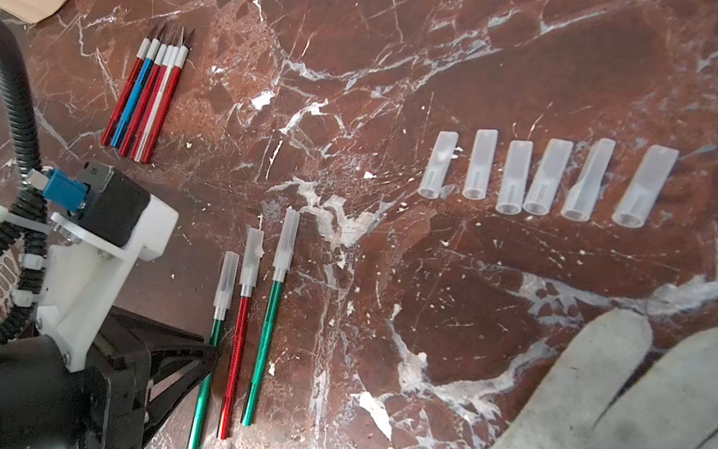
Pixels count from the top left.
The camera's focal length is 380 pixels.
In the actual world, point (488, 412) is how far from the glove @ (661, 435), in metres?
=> 0.068 metres
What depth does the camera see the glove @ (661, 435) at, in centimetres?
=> 19.9 centimetres
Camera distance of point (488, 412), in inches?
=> 8.6 inches
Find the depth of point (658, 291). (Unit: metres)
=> 0.222 metres
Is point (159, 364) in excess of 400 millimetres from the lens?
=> nope
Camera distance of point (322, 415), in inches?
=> 9.3 inches
